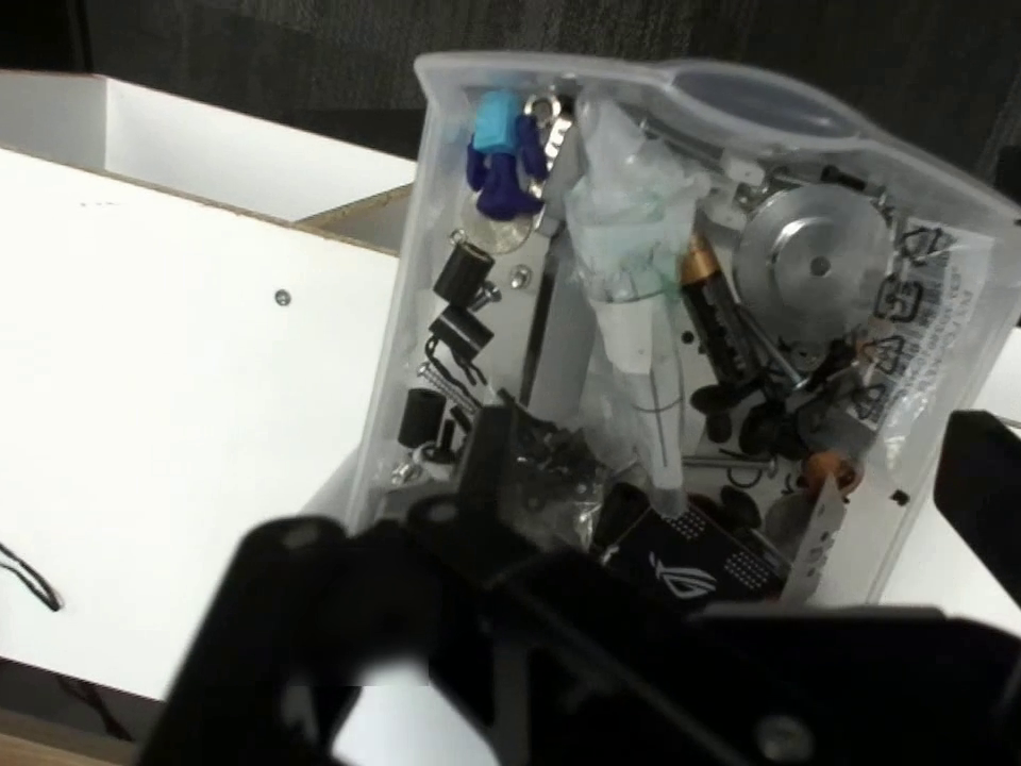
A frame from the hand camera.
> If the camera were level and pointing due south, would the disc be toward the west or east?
west
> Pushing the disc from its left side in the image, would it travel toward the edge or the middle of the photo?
the edge
